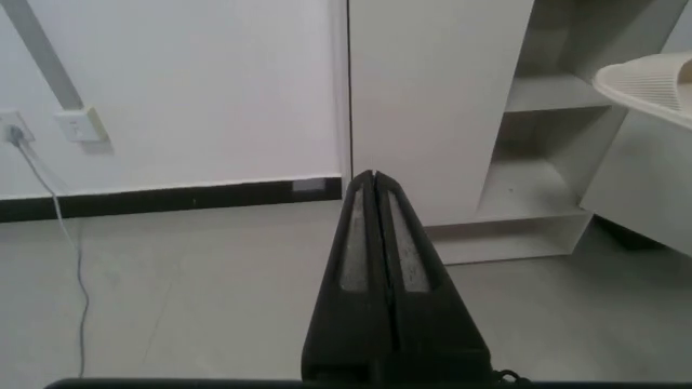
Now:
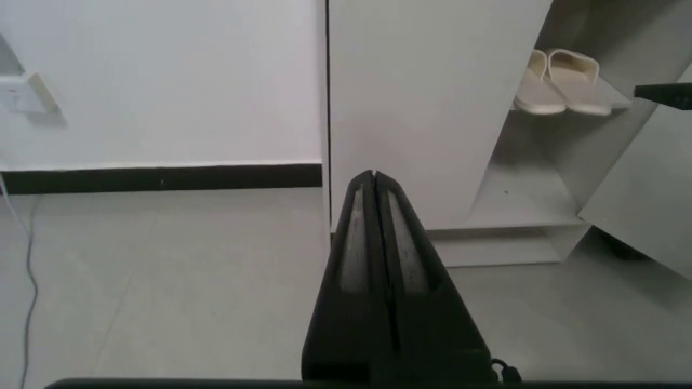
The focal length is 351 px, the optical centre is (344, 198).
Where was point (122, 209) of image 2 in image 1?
[160, 226]
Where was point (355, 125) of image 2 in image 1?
[373, 130]
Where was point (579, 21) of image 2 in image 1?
[560, 35]
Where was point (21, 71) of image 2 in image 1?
[81, 106]
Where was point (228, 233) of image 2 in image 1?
[257, 243]
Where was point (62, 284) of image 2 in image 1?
[110, 294]
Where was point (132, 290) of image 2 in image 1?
[173, 296]
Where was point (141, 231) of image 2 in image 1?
[178, 245]
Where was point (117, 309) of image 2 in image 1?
[160, 313]
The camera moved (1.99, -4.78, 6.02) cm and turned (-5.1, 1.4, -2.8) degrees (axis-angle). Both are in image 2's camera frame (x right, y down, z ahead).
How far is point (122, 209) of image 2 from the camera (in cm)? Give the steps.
In image 1: (160, 226)
Lens distortion: small
With the camera's turn undone = (160, 226) rotated by (5.1, -1.4, 2.8) degrees = (149, 186)
Parallax in x = 149 - 122 = 27 px
Pixels from centre = 149 - 344 = -195 px
Depth = (focal length × move right - pixels from centre × move ahead) / parallax = (351 × 1.99 - (-195) × 6.02) / 27 = (698.49 - (-1173.9)) / 27 = 1872.39 / 27 = 69.3 cm
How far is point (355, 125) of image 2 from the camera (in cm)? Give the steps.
In image 1: (373, 130)
Lens distortion: small
With the camera's turn undone = (373, 130) rotated by (5.1, -1.4, 2.8) degrees = (369, 98)
Parallax in y = 98 - 125 = -27 px
Pixels from centre = 98 - 198 = -100 px
Depth = (focal length × move down - pixels from centre × move ahead) / parallax = (351 × (-4.78) - (-100) × 6.02) / (-27) = (-1677.78 - (-602)) / (-27) = -1075.78 / (-27) = 39.8 cm
